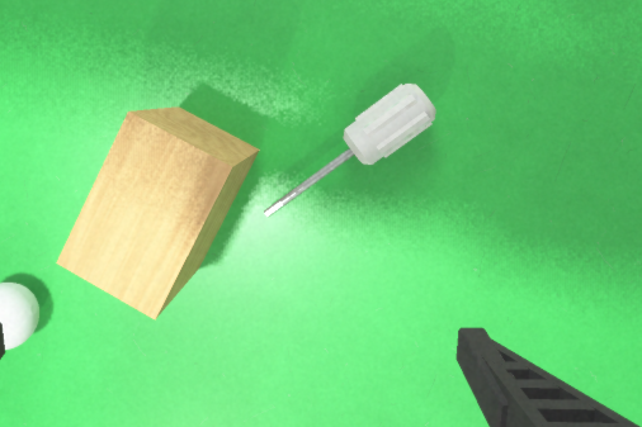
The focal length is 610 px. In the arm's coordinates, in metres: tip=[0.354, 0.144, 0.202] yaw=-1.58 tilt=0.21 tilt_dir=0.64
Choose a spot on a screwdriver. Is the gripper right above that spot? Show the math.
Screwdriver: at (376, 133)
Going straight down, the gripper lands at: (297, 200)
Gap right in the picture ≈ 0.038 m
Gap up in the picture ≈ 0.035 m
Picture right, in the arm's axes = (cos(yaw), sin(yaw)) = (cos(-1.58), sin(-1.58)) = (-0.009, -1.000)
Picture up, in the arm's axes = (-sin(yaw), cos(yaw)) = (1.000, -0.009)
Move = gap right × picture right + gap up × picture up = 0.038 × (-0.009, -1.000) + 0.035 × (1.000, -0.009) = (0.035, -0.038) m
Target = tip + move = (0.354, 0.144) + (0.035, -0.038) = (0.389, 0.106) m
Length of the move = √(0.035² + (-0.038)²) = 0.052 m
Lined up (within 0.02 m)? 0.052 ≥ 0.02, so no
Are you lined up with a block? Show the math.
Block: at (156, 207)
Going straight down, the gripper lands at: (297, 200)
Gap right in the picture ≈ -0.049 m
Gap up in the picture ≈ 0.009 m
Picture right, in the arm's axes = (cos(yaw), sin(yaw)) = (cos(-1.58), sin(-1.58)) = (-0.009, -1.000)
Picture up, in the arm's axes = (-sin(yaw), cos(yaw)) = (1.000, -0.009)
Move = gap right × picture right + gap up × picture up = -0.049 × (-0.009, -1.000) + 0.009 × (1.000, -0.009) = (0.009, 0.049) m
Target = tip + move = (0.354, 0.144) + (0.009, 0.049) = (0.363, 0.193) m
Length of the move = √(0.009² + 0.049²) = 0.050 m
Lined up (within 0.02 m)? 0.050 ≥ 0.02, so no
